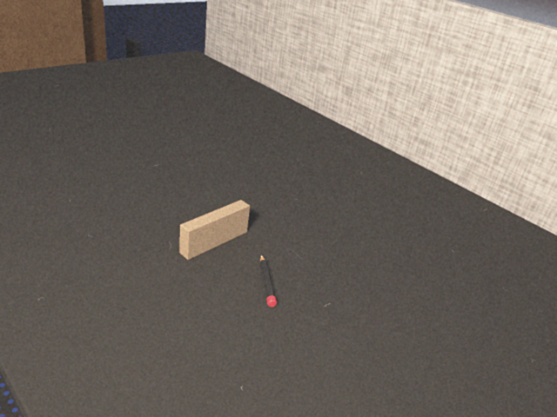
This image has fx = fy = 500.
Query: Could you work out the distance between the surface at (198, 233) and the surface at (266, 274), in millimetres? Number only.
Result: 100
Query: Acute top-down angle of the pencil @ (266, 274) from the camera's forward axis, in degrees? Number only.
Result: 14
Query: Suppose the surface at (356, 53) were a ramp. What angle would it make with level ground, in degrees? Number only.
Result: 90
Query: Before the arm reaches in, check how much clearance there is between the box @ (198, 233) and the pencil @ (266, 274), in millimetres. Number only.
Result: 55
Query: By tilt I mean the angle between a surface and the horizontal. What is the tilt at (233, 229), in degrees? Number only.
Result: 90
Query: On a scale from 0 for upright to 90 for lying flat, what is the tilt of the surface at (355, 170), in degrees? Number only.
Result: 90
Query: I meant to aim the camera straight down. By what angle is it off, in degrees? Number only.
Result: 57
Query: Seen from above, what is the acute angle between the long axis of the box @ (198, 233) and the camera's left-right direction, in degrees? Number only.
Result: 45
